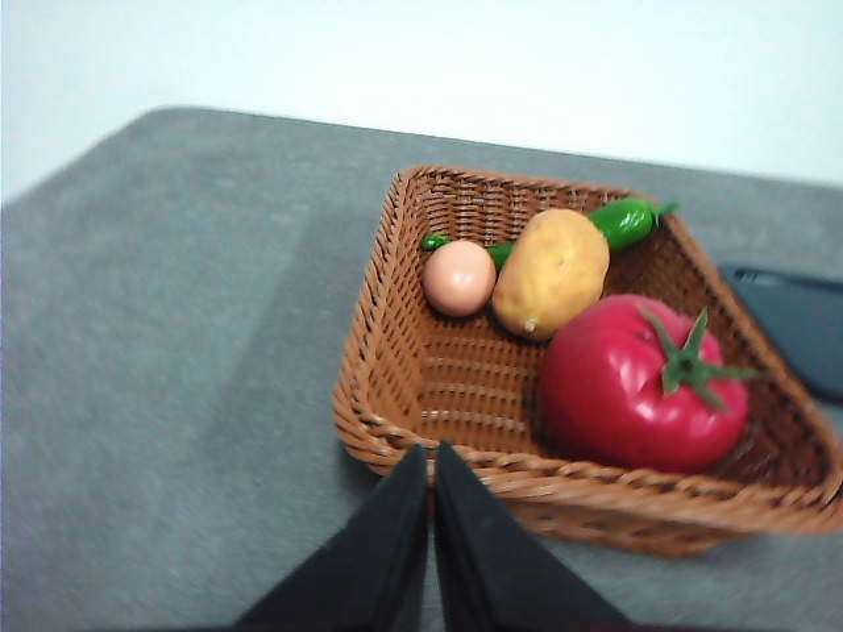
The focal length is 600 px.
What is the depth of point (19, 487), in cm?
24.0
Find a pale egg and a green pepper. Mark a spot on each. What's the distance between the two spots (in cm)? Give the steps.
Pale egg: at (457, 279), depth: about 34.0 cm
Green pepper: at (621, 221), depth: about 40.2 cm
Gap in the image plane: about 12.0 cm
Depth gap = 40.2 - 34.0 = 6.2 cm
Total distance = sqrt(gap in the image plane^2 + depth gap^2) = sqrt(12.0^2 + 6.2^2) = 13.5 cm
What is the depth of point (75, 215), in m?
0.432
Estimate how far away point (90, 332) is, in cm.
32.6
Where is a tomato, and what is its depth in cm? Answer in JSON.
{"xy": [640, 385], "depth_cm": 23.1}
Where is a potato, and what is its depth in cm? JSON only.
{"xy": [551, 271], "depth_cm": 31.8}
